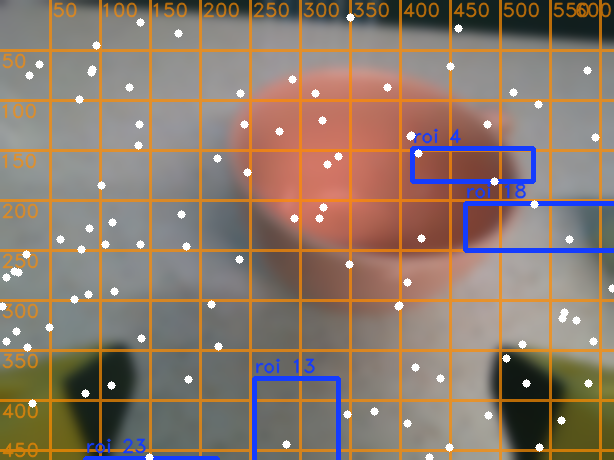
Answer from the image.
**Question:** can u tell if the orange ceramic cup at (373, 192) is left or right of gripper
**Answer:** right

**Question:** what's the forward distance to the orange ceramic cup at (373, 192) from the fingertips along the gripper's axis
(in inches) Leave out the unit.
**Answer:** 5.1

